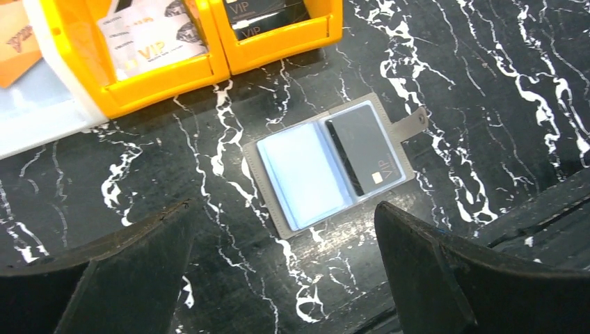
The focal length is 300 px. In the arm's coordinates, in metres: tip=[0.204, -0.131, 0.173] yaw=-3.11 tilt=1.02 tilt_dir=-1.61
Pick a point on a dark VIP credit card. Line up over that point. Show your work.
Dark VIP credit card: pixel (365, 154)
Where the gripper would land: (270, 208)
Error right in the picture ~ 0.099 m
Error up in the picture ~ 0.056 m
Picture right, in the arm's axes = (cos(yaw), sin(yaw)) = (cos(-3.11), sin(-3.11)) = (-1.000, -0.032)
Picture up, in the arm's axes = (-sin(yaw), cos(yaw)) = (0.032, -1.000)
Move = error right * picture right + error up * picture up = 0.099 * (-1.000, -0.032) + 0.056 * (0.032, -1.000) = (-0.097, -0.059) m
Target = tip + move = (0.204, -0.131) + (-0.097, -0.059) = (0.107, -0.190) m
Distance to move = sqrt((-0.097)**2 + (-0.059)**2) = 0.114 m
Lined up before the move (within 0.02 m)? 0.114 >= 0.02, so no
